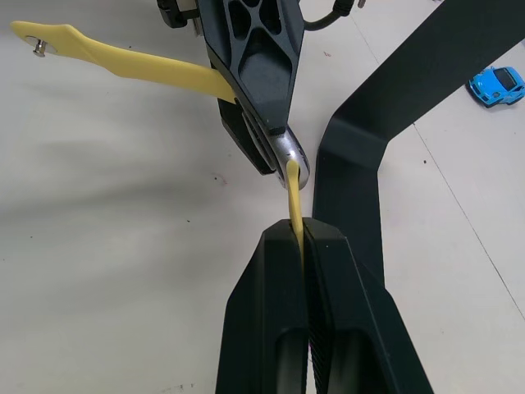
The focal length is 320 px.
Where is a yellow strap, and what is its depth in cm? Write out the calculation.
Pixel: (126, 63)
Edge pixels: (11, 25), (233, 93)
Span in pixels = √((233 − 11)² + (93 − 25)²) = 232 px
Actual span ≈ 8.1 cm
Distance = focal length × actual span / span in pixels = 320 × 8.1 / 232 = 11.2 cm
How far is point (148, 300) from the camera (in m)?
0.150
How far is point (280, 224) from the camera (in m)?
0.088
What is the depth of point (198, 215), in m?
0.177
